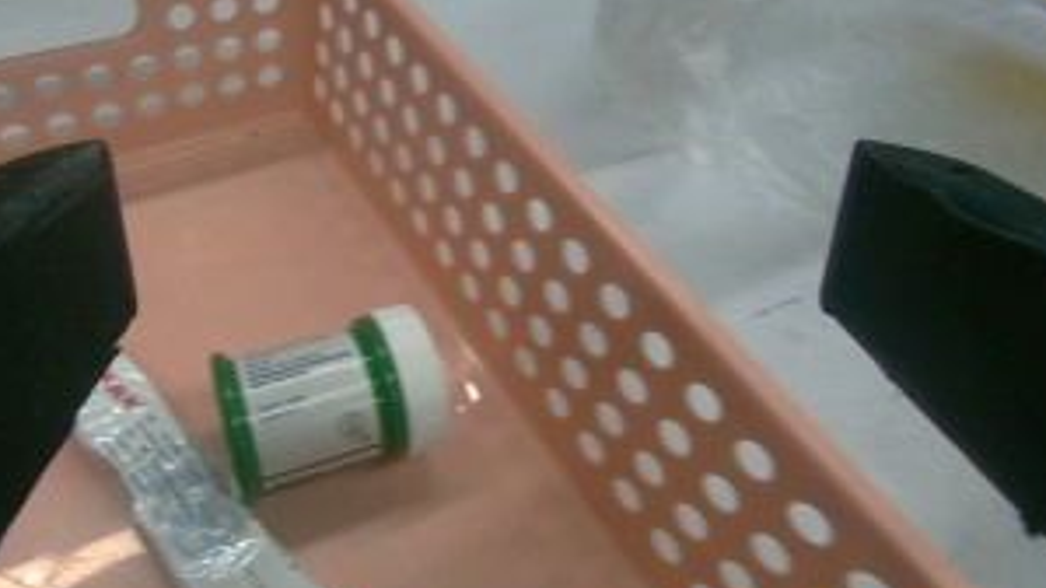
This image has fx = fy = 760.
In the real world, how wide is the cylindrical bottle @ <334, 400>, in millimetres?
31
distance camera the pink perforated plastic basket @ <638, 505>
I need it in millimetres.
192
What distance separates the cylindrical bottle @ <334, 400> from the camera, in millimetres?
187
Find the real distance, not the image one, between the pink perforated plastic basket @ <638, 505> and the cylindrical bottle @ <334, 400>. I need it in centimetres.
8.2
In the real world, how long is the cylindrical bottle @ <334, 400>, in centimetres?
5.4
